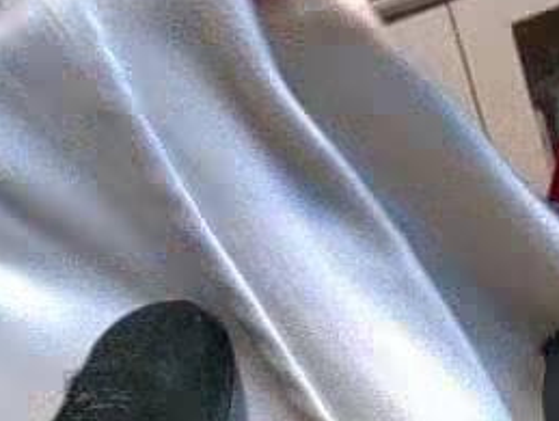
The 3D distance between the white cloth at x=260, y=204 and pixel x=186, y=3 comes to 23 mm.
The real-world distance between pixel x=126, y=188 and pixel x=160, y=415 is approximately 36 mm.
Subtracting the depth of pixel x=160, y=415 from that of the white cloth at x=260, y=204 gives 23 mm.
